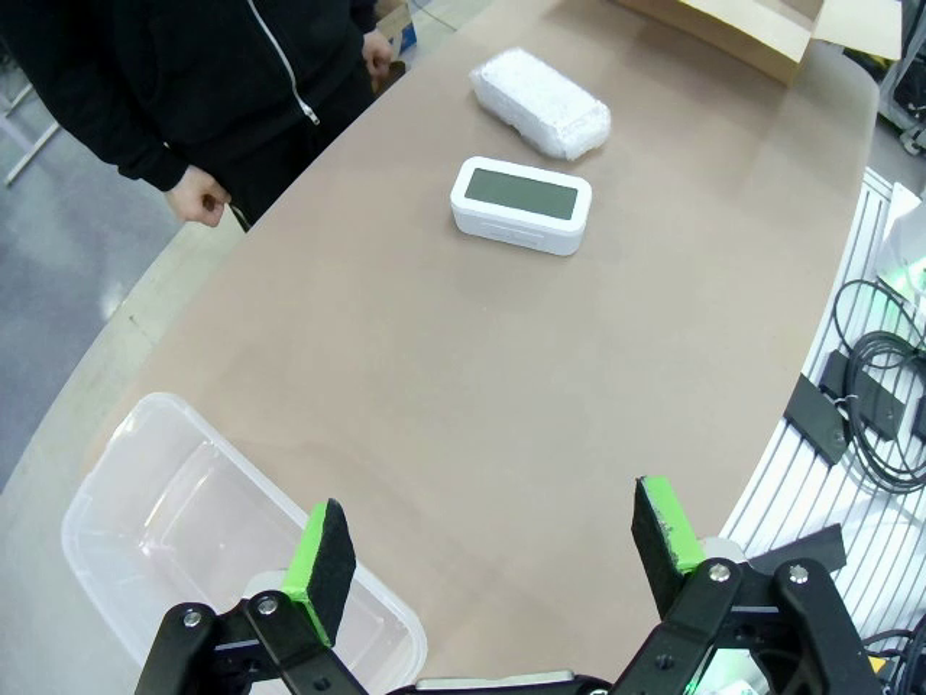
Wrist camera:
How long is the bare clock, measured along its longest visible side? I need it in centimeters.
Estimated 13.5 cm.

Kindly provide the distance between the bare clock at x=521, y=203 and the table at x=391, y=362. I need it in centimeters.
My estimate is 20.1 cm.

